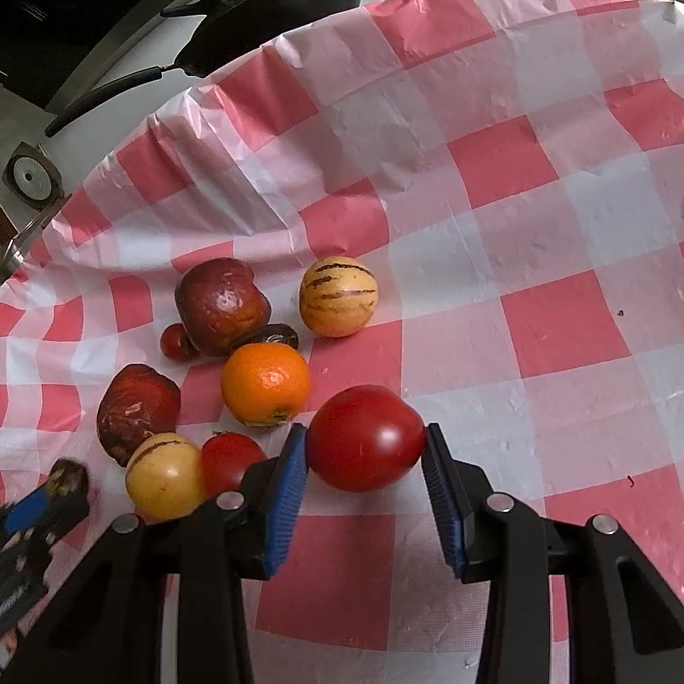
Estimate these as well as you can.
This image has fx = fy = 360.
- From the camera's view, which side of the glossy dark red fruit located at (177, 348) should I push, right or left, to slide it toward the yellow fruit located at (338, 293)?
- Left.
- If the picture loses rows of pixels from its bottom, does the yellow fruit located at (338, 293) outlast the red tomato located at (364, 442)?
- Yes.
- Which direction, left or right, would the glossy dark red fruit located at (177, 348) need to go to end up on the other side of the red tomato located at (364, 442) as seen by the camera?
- Right.
